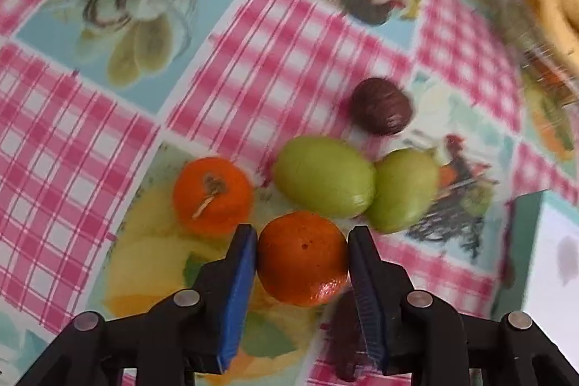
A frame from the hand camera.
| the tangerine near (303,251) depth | 11.3 cm |
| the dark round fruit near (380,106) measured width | 3.7 cm |
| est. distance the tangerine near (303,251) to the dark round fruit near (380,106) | 10.4 cm |
